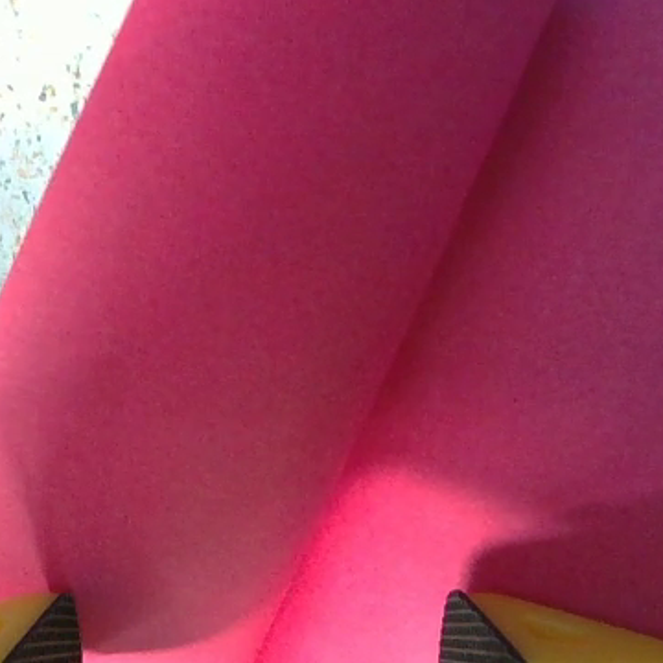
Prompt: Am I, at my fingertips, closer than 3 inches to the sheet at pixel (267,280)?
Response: yes

